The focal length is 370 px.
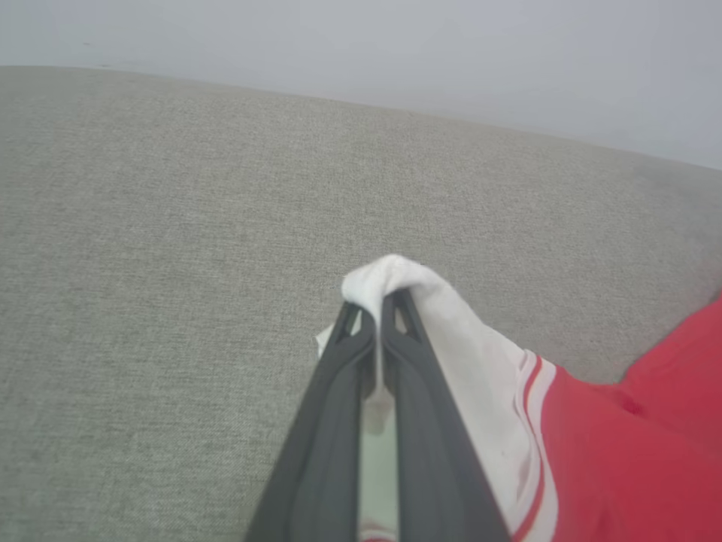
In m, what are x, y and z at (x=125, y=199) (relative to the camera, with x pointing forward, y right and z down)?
(0.238, -0.146, -0.045)

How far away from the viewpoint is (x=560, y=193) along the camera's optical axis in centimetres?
30.5

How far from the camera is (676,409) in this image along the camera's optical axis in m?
0.188

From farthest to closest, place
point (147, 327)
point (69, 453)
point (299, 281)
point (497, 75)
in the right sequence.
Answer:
point (497, 75)
point (299, 281)
point (147, 327)
point (69, 453)

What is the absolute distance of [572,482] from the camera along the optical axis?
15.7 centimetres

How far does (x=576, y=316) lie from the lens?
0.221 meters

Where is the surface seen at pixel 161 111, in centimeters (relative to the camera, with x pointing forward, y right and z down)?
(31.3, -16.6, -13.4)

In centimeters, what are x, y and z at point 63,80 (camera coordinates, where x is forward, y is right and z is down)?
(33.6, -26.7, -17.2)

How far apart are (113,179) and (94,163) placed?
24mm

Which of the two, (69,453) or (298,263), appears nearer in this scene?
(69,453)

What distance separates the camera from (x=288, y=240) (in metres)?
0.232

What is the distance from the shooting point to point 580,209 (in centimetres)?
29.3

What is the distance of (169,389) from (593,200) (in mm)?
341

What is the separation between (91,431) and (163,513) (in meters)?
0.046

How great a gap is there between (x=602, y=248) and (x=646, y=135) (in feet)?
1.633

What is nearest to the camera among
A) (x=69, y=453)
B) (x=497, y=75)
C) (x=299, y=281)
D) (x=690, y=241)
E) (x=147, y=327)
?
(x=69, y=453)

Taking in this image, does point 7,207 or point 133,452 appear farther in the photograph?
point 7,207

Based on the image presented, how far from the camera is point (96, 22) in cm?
50.0

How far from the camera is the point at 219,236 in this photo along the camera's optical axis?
0.227 m

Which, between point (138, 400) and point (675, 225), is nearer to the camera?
point (138, 400)

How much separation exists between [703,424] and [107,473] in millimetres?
291

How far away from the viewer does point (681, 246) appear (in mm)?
281

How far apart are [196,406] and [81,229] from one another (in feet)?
0.430
